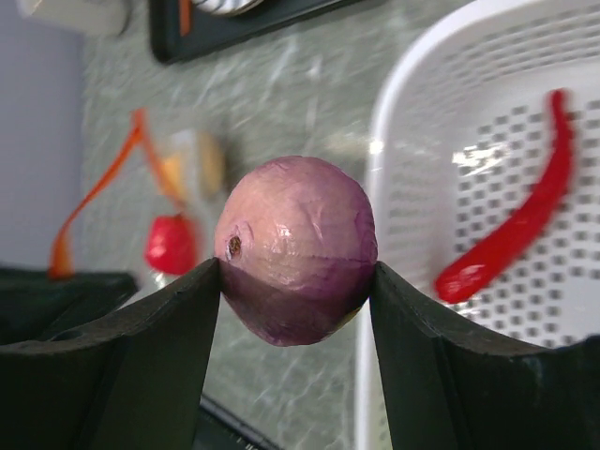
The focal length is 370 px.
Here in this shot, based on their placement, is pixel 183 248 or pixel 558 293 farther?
pixel 183 248

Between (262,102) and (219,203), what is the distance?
0.421 ft

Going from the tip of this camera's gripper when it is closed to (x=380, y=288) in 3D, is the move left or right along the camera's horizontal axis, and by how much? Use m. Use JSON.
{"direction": "right", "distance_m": 0.030}

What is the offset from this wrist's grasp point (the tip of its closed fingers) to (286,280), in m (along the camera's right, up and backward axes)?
(-0.001, 0.000, 0.030)

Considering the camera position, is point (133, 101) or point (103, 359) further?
point (133, 101)

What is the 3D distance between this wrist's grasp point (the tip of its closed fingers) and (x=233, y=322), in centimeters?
33.4

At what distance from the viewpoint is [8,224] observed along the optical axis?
0.62 meters

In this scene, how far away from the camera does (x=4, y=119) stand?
0.59 metres

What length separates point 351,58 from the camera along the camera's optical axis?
1.091 feet

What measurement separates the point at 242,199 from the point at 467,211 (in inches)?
8.06

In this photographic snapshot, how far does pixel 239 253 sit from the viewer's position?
130 millimetres

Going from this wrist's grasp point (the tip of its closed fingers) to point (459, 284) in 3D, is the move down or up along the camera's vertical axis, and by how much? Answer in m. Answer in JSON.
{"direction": "down", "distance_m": 0.025}

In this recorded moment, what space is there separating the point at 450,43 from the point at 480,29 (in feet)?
0.05

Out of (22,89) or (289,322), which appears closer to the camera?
(289,322)

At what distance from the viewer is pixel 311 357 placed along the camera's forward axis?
38.5 cm

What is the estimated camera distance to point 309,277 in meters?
0.12

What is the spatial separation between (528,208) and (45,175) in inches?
29.36

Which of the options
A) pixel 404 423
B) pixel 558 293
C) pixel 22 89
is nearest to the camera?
pixel 404 423

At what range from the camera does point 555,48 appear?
0.21 metres

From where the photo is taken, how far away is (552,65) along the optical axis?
231 millimetres

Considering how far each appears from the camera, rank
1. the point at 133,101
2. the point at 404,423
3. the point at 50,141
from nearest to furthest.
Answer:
the point at 404,423 < the point at 133,101 < the point at 50,141

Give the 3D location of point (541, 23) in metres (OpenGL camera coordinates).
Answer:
(0.124, 0.105, -0.193)

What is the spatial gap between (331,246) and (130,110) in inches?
21.60

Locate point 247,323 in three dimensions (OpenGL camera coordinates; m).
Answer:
(-0.023, -0.038, -0.138)

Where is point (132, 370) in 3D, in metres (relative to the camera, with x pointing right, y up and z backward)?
(-0.036, -0.031, -0.076)

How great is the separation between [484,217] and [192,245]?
0.31 m

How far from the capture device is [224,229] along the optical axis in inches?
5.48
